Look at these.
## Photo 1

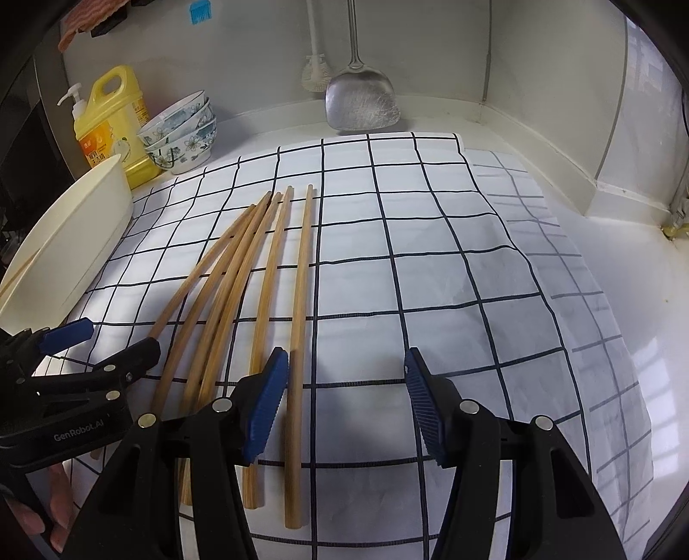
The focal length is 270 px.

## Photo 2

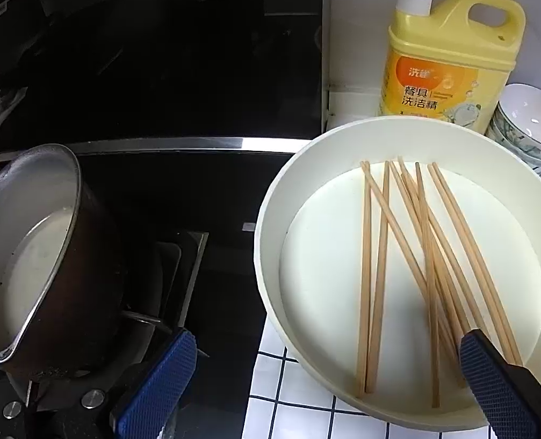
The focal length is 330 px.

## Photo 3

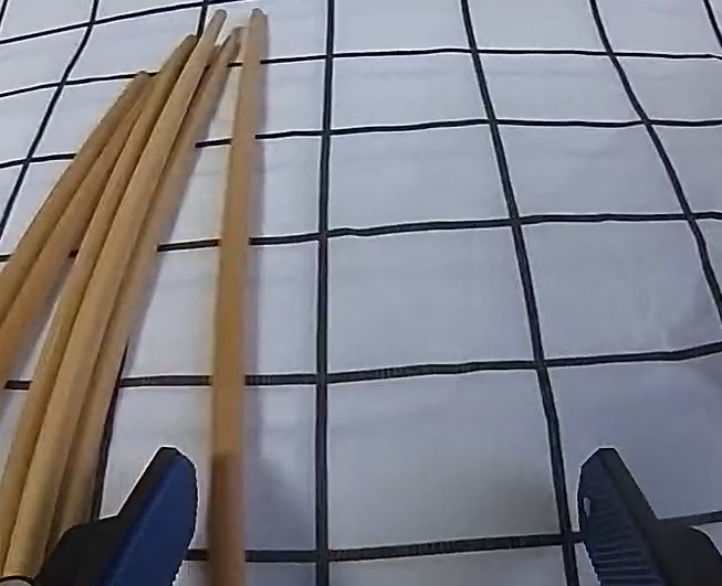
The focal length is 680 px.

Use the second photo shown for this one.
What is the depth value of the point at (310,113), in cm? 36.8 centimeters
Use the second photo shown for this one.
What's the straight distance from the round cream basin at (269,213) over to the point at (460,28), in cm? 25.2 centimeters
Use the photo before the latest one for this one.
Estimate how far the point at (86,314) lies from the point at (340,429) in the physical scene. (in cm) 21.1 centimeters
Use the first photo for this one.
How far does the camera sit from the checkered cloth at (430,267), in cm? 15.8 centimeters
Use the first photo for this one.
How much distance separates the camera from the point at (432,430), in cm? 7.5 centimeters
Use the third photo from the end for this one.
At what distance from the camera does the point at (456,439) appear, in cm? 6.4 centimeters
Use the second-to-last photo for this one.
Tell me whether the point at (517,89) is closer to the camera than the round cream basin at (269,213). no
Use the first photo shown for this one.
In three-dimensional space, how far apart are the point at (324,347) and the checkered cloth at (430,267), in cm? 8.0 centimeters
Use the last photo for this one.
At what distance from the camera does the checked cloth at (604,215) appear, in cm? 16.5 centimeters
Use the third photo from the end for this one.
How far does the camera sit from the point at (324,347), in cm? 13.4 centimeters
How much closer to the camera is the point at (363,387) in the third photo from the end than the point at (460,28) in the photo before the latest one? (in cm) 11.6 centimeters
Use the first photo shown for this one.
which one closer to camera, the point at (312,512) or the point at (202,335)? the point at (312,512)
